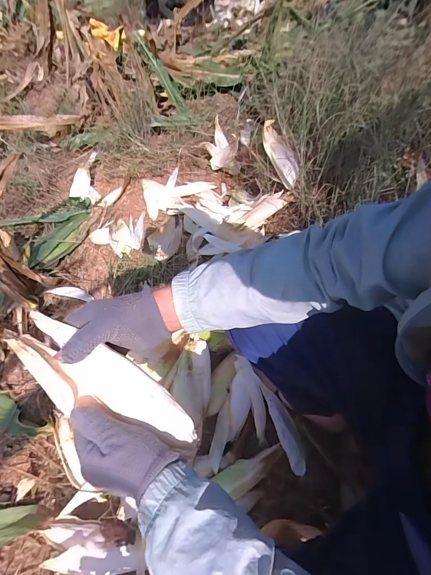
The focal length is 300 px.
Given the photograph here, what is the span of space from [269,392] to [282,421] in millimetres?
63

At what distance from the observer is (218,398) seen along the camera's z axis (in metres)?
0.706

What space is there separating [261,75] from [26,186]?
101.6 centimetres

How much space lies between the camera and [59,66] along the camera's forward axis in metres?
2.049

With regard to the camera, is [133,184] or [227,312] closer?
[227,312]

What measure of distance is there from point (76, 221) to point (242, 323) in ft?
3.277

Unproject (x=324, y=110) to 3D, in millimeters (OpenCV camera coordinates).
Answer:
(328, -533, 895)

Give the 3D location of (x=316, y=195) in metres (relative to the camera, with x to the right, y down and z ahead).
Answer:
(0.292, -0.267, 0.861)

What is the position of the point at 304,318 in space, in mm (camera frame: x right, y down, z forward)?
(109, 38, 362)

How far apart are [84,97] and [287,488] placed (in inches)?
63.13

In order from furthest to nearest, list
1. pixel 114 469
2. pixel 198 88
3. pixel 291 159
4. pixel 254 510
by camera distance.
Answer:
pixel 198 88, pixel 291 159, pixel 254 510, pixel 114 469

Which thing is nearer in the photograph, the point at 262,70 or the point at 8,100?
the point at 262,70

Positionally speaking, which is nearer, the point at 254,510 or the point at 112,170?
the point at 254,510

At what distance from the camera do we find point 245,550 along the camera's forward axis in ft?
0.734

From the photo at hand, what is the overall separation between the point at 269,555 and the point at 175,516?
0.077 meters

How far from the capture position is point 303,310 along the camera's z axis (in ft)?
1.176

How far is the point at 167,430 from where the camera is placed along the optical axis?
12.38 inches

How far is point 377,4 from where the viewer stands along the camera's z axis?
1676mm

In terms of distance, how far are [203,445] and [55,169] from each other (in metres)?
1.226

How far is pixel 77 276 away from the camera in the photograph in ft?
3.230

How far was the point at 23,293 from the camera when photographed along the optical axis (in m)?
0.875

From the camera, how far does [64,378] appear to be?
0.313 m

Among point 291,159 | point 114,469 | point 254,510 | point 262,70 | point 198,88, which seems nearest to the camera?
point 114,469
